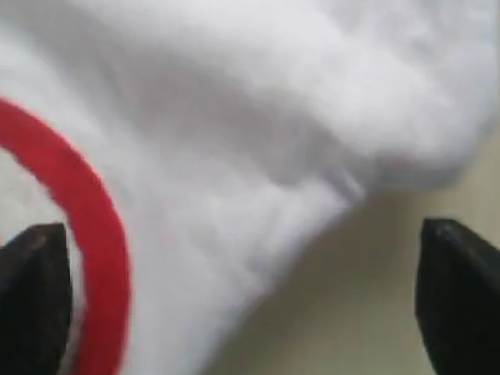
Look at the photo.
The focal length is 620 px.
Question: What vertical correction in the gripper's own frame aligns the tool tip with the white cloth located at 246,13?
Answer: Up 1.7 in.

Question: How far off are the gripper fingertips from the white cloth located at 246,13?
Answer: Approximately 2.0 in.

